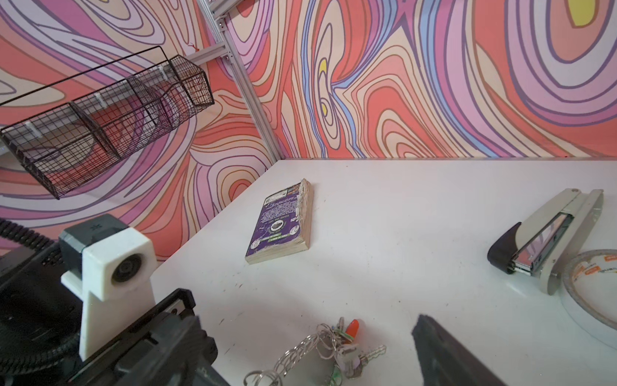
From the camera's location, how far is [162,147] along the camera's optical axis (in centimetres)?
66.4

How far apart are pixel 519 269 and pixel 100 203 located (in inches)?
31.17

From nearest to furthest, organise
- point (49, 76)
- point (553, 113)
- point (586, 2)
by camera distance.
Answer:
point (586, 2) → point (553, 113) → point (49, 76)

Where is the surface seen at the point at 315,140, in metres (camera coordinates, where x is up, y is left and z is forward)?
(0.154, -0.020, 0.780)

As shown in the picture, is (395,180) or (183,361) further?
(395,180)

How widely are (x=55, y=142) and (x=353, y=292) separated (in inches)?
25.37

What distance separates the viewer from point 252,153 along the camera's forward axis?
86.4 cm

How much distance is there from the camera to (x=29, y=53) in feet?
1.568

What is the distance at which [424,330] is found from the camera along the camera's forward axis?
3.51 inches

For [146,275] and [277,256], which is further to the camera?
[277,256]

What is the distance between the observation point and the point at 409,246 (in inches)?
15.24

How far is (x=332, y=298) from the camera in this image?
0.368 m

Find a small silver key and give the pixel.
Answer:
(373, 351)

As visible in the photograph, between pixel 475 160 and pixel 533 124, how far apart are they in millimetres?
98

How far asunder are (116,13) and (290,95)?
1.468 ft

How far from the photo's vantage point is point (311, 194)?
1.966 feet

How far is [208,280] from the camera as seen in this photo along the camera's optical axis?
0.512 meters

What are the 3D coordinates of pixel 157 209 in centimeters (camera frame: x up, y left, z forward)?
(-4.2, 40.9, 66.9)
